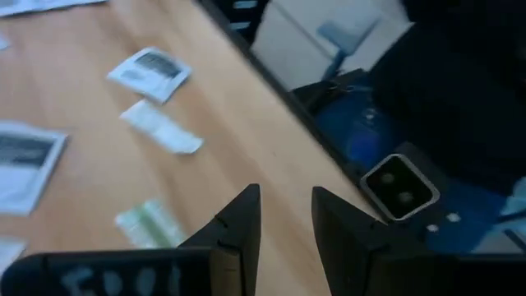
> how wide the white printed paper packet located at (x=152, y=72) is? No need to be exact. Use a full sentence.
The width of the white printed paper packet located at (x=152, y=72) is 50 millimetres.
> How long is the thin white packet located at (x=145, y=118) in reality? No need to be exact. Use a full sentence.
Taking its longest dimension, the thin white packet located at (x=145, y=118) measures about 60 millimetres.
> How far is the thin white packet located at (x=145, y=118) to the white printed paper packet located at (x=152, y=72)? No need to be exact. Use a full sentence.
The distance from the thin white packet located at (x=145, y=118) to the white printed paper packet located at (x=152, y=72) is 52 millimetres.
